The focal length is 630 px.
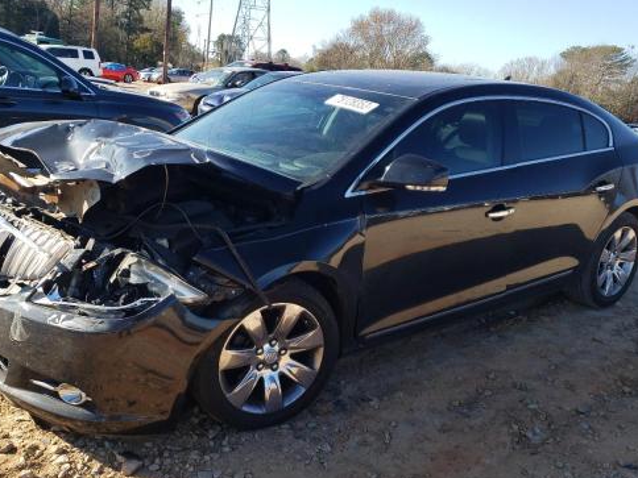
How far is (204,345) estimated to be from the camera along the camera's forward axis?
107 inches

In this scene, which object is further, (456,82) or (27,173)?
(456,82)

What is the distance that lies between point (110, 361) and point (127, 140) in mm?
1029

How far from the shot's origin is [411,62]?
5702cm

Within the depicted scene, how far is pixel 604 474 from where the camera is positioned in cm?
310

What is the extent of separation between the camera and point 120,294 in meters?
2.67

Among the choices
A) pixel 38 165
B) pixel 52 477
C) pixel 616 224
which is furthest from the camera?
pixel 616 224

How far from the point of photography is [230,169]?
10.1ft

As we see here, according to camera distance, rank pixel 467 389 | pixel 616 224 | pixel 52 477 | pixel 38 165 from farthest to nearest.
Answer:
pixel 616 224 > pixel 467 389 > pixel 38 165 > pixel 52 477

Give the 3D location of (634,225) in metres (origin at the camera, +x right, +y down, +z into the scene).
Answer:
(2.61, -0.11, 5.25)

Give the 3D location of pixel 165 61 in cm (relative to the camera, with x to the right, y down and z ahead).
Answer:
(-1021, -1182, 4229)

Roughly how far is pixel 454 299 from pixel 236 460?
1.65m

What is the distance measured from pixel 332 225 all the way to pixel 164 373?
3.48ft

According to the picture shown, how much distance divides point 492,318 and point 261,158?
236cm

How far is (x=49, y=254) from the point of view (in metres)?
2.88

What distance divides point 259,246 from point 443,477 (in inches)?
54.6

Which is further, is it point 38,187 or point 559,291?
point 559,291

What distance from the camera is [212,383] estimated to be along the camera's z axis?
9.23 feet

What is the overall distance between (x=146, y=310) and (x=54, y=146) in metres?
1.02

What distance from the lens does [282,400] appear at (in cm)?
311

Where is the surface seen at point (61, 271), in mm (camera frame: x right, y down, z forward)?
(-1116, 143, 2731)

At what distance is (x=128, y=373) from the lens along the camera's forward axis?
257 cm

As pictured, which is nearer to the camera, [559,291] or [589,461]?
[589,461]
